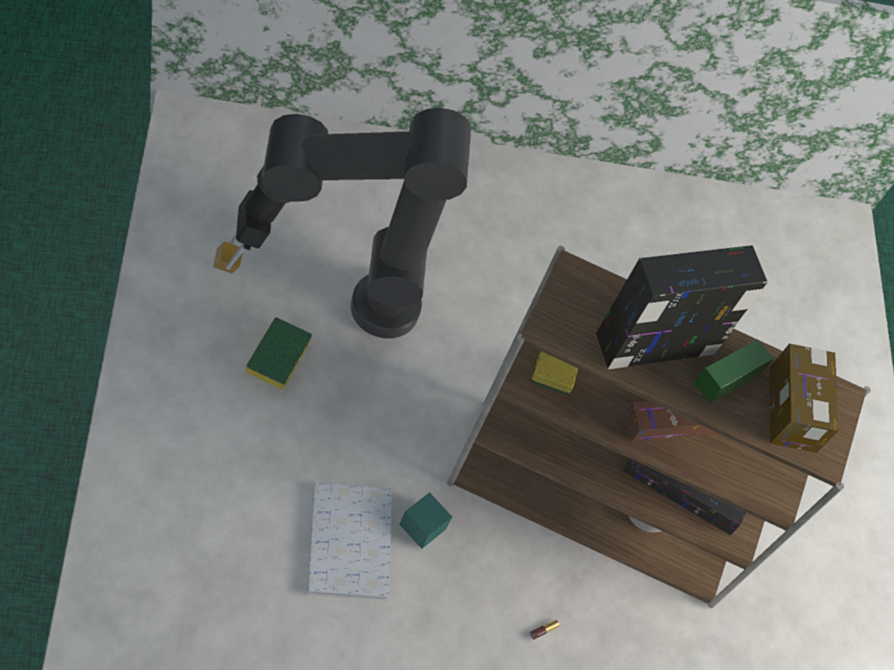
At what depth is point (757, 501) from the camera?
82.65 inches

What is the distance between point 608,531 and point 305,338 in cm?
62.4

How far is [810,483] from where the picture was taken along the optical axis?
2535 millimetres

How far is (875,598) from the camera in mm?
2445

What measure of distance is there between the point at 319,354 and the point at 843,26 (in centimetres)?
108.7

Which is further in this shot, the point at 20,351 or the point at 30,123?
the point at 30,123

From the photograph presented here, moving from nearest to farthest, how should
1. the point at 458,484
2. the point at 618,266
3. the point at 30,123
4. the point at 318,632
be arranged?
the point at 318,632 → the point at 458,484 → the point at 618,266 → the point at 30,123

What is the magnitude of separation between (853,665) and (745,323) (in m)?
0.672

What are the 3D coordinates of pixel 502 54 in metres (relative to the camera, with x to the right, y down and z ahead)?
(0.101, -0.513, 2.557)

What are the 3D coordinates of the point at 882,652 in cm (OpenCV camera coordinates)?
(74.6, 54.4, 239.6)

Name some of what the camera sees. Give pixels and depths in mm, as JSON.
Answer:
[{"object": "battery", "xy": [545, 629], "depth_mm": 2282}, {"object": "cube", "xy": [425, 520], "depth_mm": 2290}]

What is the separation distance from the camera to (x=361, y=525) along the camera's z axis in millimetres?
2306

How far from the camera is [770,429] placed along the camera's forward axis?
1966mm

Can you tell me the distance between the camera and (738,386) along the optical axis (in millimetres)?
1991

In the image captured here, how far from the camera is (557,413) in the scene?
2.107m

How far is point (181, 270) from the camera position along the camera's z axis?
8.202ft

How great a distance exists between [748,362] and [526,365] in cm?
35.0

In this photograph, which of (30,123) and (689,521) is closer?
(689,521)
